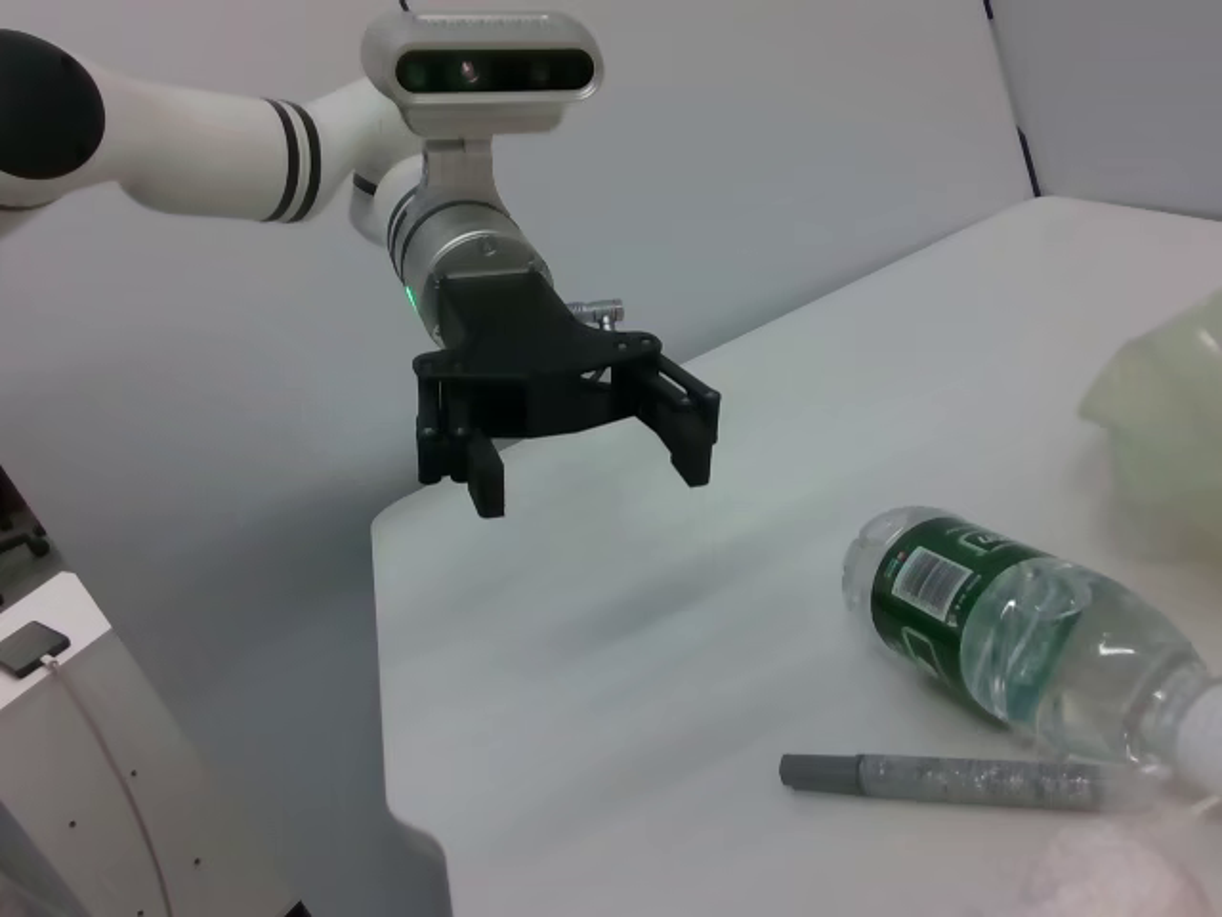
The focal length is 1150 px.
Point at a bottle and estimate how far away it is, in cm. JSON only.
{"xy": [1045, 644], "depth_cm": 37.9}
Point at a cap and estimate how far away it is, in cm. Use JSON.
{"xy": [804, 772], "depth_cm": 43.1}
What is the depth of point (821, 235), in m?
0.916
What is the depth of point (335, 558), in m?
0.896
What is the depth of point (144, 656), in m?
0.884
